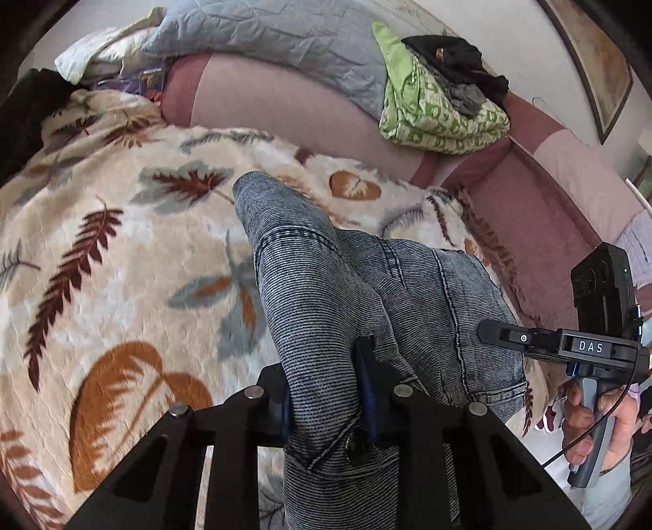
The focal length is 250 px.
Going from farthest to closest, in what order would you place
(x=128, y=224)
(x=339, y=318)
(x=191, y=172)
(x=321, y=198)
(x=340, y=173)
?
1. (x=340, y=173)
2. (x=321, y=198)
3. (x=191, y=172)
4. (x=128, y=224)
5. (x=339, y=318)

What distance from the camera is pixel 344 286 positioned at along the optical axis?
0.394ft

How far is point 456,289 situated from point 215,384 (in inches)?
8.19

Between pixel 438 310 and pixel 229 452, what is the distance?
0.514 ft

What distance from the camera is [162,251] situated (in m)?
0.224

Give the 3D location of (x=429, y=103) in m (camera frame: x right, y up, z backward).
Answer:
(0.236, 0.398, -0.422)

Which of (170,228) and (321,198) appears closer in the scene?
(170,228)

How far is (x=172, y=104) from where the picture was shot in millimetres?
376

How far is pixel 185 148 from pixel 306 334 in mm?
425

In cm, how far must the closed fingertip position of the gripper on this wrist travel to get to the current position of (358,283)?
3.9

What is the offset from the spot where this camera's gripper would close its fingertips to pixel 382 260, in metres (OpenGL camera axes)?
(0.042, 0.049, -0.045)

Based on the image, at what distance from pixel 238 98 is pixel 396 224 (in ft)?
1.432

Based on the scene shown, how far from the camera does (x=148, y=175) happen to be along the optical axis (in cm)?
27.3

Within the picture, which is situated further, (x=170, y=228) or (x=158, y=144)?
(x=158, y=144)

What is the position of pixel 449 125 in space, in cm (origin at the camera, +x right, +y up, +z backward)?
(30.1, 37.6, -46.5)

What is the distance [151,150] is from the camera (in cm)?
30.6

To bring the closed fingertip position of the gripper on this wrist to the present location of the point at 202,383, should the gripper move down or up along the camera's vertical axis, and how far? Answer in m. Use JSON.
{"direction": "down", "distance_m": 0.049}

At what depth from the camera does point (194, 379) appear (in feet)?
0.571

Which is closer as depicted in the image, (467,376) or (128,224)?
(467,376)

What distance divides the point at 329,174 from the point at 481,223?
0.495 m

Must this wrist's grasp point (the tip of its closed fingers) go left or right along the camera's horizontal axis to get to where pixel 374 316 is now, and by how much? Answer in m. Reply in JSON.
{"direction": "right", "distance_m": 0.025}

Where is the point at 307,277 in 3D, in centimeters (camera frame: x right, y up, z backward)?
(-0.7, 0.1, -10.8)

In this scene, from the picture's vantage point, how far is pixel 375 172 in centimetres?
60.5

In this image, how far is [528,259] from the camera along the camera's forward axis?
0.556 m

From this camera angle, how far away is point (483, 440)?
4.9 cm

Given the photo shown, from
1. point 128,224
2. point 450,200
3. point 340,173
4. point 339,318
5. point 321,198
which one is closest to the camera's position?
point 339,318

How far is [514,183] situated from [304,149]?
26.51 inches
